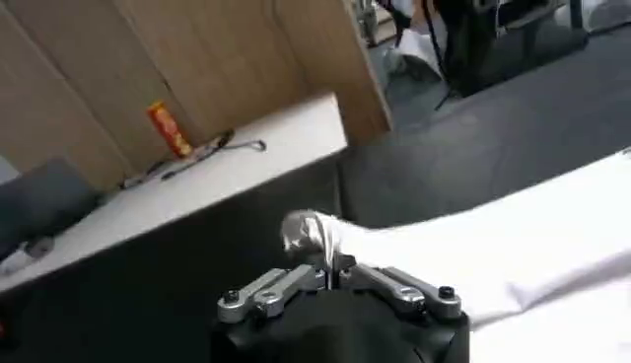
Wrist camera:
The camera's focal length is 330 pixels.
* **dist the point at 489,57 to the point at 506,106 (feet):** 3.9
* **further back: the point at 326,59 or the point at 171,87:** point at 171,87
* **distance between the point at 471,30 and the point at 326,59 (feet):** 2.6
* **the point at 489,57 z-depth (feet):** 4.8
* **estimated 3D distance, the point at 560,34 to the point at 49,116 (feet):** 7.9
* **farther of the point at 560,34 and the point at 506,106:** point at 560,34
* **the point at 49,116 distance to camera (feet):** 5.0
